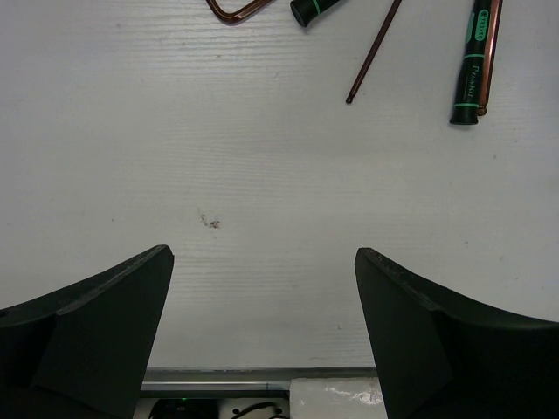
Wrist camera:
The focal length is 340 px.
- In the actual world, the screwdriver @ (472, 65) is how far from the thin hex key @ (372, 54)? Use cm.
- That's roughly 7.2 centimetres.
- Is the screwdriver @ (472, 65) more than 10 centimetres from where the picture was taken? (yes/no)
- Yes
- The thin hex key @ (372, 54) or pixel (132, 282), which one's closer?
- Pixel (132, 282) sits closer.
- How far off is pixel (349, 351) from whoever took this picture? Use cm.
- I'd say 30.9 centimetres.
